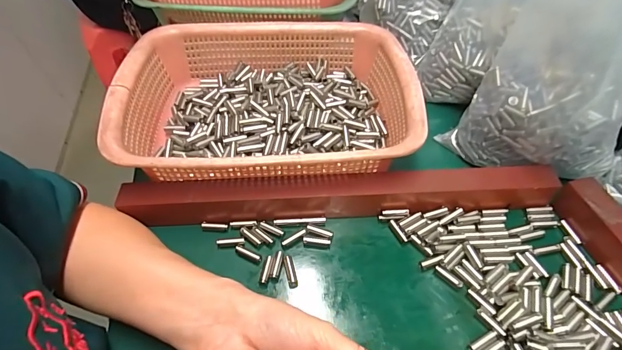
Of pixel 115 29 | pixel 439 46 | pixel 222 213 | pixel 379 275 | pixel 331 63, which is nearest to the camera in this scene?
pixel 379 275

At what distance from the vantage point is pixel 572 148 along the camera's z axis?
1.061ft

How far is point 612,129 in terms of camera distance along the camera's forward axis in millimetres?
321

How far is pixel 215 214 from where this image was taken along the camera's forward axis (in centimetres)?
35.1

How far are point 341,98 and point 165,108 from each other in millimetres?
205

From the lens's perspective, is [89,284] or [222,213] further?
[222,213]

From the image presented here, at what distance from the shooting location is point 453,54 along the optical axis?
0.41 meters

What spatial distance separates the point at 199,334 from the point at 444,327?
0.19 metres

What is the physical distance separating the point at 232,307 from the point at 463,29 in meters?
0.38

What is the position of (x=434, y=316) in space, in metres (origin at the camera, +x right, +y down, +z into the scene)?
(0.100, 0.114, 0.297)

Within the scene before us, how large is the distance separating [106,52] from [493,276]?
4.370 ft

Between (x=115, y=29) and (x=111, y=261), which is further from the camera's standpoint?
(x=115, y=29)

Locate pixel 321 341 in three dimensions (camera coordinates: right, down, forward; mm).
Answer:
(7, 101, 222)

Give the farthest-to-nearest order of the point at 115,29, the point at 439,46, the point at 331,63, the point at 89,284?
the point at 115,29 → the point at 331,63 → the point at 439,46 → the point at 89,284

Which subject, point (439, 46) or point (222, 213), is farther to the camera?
point (439, 46)

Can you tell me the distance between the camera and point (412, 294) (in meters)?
0.31

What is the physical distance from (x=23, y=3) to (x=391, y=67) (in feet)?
4.27

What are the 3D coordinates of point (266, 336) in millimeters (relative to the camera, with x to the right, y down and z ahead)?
(-27, 97, 221)

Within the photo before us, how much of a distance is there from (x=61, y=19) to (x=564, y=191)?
1.42m

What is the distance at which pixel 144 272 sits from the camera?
0.27 metres

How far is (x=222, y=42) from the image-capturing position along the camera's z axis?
0.44m

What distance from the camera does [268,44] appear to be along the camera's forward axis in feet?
1.47

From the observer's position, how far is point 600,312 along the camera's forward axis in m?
0.29
